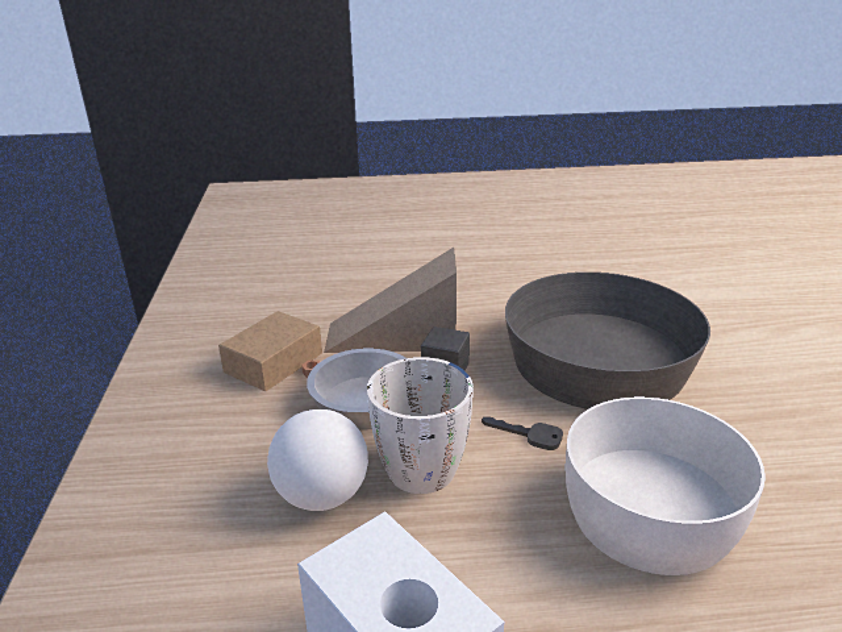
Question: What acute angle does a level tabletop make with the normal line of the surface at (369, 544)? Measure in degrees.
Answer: 90 degrees

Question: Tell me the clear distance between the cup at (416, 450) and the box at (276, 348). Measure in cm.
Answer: 11 centimeters

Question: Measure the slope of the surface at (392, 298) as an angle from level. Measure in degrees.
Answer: 34 degrees

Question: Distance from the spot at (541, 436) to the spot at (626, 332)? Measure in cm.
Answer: 15 centimeters

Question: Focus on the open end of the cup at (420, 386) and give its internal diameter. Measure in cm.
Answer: 5 centimeters

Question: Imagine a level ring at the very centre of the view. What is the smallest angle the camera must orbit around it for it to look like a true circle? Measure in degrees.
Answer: 60 degrees

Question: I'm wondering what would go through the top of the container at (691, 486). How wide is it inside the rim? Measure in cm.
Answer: 9 centimeters

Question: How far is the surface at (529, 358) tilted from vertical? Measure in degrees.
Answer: 13 degrees

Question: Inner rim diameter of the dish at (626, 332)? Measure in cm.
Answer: 14 centimeters

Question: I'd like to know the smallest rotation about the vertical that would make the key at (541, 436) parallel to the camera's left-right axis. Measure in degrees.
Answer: 25 degrees

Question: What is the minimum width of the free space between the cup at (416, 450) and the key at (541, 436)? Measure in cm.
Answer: 3 centimeters

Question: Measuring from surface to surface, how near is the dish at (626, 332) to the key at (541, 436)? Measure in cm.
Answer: 3 centimeters

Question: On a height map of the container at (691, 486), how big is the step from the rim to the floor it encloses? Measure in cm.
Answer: 3 centimeters

